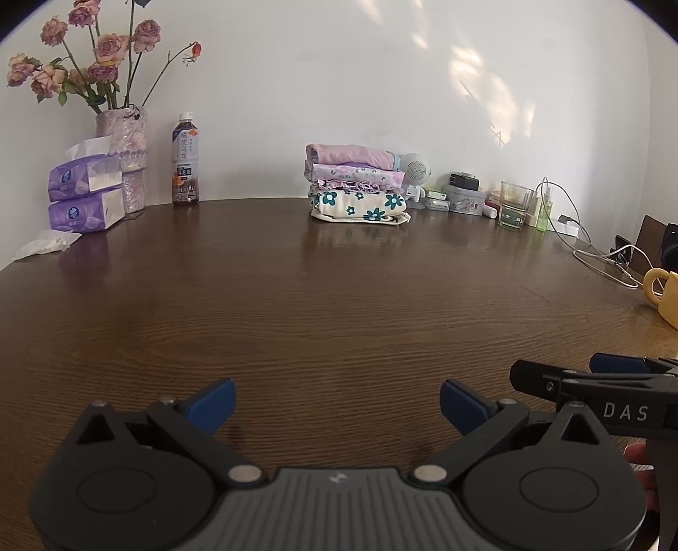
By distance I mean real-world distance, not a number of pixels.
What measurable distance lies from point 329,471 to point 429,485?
0.071 ft

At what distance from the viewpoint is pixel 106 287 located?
10.73 inches

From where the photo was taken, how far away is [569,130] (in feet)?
2.443

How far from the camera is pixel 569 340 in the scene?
0.249 m

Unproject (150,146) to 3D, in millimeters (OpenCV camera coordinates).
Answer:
(-447, -380, 578)

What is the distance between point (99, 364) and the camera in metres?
0.175

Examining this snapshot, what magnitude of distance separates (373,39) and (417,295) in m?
0.688

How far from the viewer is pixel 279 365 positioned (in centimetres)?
20.0

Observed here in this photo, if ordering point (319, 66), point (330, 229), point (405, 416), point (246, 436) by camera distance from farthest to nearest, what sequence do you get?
point (319, 66)
point (330, 229)
point (405, 416)
point (246, 436)

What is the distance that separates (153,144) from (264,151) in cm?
27.8

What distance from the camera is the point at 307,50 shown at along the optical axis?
1.806ft

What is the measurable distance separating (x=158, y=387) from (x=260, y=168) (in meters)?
0.638

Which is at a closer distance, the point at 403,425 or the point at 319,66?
the point at 403,425

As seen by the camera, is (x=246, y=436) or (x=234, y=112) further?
(x=234, y=112)

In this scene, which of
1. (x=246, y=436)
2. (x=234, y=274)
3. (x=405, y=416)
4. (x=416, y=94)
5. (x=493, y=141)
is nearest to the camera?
(x=246, y=436)

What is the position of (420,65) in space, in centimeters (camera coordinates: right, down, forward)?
(20.5, -61.3, 61.0)

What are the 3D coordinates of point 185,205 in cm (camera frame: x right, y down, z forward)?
(-34.0, -22.5, 61.5)

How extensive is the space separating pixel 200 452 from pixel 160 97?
793mm

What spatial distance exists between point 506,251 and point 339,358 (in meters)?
0.418

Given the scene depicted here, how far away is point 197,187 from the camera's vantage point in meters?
0.633

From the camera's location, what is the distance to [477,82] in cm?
64.6

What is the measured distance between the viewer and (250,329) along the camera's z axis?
9.12 inches

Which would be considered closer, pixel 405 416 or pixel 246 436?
pixel 246 436
